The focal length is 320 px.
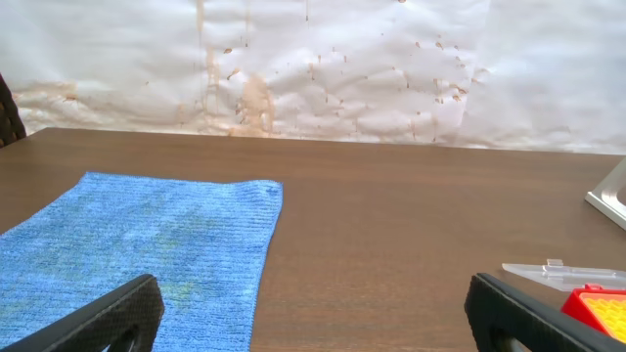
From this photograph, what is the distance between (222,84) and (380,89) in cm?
29.3

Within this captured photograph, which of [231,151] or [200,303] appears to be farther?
[231,151]

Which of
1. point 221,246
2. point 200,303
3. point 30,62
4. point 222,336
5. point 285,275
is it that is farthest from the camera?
point 30,62

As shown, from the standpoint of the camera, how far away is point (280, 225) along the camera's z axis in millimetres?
396

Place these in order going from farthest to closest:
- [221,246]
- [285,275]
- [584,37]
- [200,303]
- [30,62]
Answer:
[30,62], [584,37], [221,246], [285,275], [200,303]

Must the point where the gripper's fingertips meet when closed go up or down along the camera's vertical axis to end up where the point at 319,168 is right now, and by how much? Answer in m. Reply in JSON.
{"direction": "up", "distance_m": 0.050}

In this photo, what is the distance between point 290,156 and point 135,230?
27.4 cm

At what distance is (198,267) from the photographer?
1.073 feet

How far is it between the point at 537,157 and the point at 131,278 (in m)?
0.688

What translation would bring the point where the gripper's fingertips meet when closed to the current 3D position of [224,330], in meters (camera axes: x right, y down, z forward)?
(-0.070, 0.094, 0.172)

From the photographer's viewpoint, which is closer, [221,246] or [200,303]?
[200,303]

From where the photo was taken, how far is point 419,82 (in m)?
0.576

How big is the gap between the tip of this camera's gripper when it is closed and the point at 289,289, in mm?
227

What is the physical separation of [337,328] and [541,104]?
58.1 centimetres

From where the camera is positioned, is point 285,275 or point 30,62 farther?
point 30,62

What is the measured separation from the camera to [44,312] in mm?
276

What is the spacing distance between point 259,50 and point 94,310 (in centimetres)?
55.3

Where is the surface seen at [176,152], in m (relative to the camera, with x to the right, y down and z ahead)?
(-0.231, -0.045, 0.563)

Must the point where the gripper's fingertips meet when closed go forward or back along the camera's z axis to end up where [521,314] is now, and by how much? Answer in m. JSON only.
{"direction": "back", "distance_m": 0.027}

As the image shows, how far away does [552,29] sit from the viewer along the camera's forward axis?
0.531 metres

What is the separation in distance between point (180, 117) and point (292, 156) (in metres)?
0.249

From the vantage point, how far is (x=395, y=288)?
316 millimetres

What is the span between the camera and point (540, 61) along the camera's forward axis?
0.553 meters

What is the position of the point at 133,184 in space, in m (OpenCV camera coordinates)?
(-0.250, 0.010, 0.456)

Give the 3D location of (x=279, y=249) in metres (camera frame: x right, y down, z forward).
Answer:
(-0.031, 0.082, 0.359)

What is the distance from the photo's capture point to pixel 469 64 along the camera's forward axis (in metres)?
0.558

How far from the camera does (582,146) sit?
62.1cm
